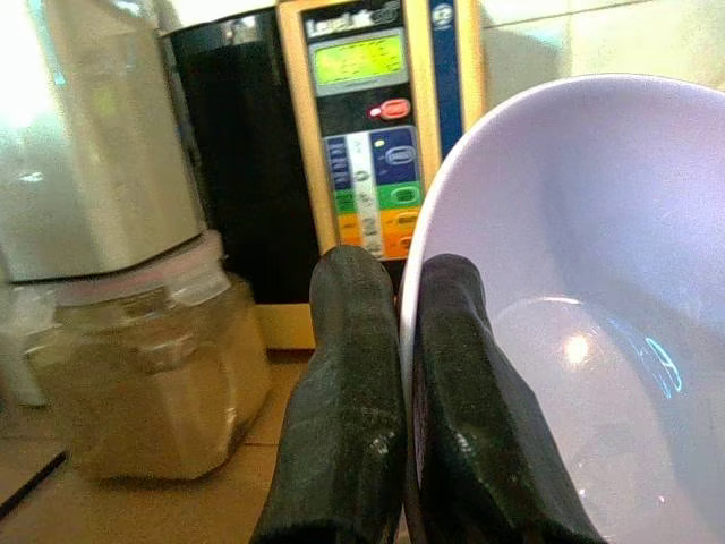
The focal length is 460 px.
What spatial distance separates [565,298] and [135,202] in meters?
0.228

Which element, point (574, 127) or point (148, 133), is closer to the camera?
point (574, 127)

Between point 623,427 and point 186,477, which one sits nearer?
point 623,427

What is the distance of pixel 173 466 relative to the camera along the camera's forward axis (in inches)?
11.13

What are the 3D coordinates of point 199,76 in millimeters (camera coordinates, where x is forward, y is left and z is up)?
(341, 124, 149)

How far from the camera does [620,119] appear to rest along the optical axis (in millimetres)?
130

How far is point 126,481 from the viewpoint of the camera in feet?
1.008

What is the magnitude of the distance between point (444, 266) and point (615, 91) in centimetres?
7.8

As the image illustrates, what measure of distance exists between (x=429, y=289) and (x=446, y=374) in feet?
0.081

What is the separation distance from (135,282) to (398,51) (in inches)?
8.87

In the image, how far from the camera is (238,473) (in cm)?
29.8

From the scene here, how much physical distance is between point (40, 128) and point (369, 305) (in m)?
0.235

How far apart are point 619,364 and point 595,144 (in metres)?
0.072

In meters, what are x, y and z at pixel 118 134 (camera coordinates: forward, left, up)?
(0.248, 0.135, 0.077)

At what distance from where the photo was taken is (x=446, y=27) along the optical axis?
0.301 meters

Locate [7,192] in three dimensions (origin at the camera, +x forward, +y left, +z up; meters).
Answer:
(0.239, 0.189, 0.044)

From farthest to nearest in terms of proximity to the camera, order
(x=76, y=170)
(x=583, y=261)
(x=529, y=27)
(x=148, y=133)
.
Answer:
(x=529, y=27), (x=148, y=133), (x=76, y=170), (x=583, y=261)

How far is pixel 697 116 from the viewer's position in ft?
0.418

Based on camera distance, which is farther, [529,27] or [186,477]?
[529,27]

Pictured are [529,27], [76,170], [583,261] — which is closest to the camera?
[583,261]

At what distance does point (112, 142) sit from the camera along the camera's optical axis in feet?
0.800

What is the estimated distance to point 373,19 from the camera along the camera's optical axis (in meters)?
0.305

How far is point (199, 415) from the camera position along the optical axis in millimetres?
279
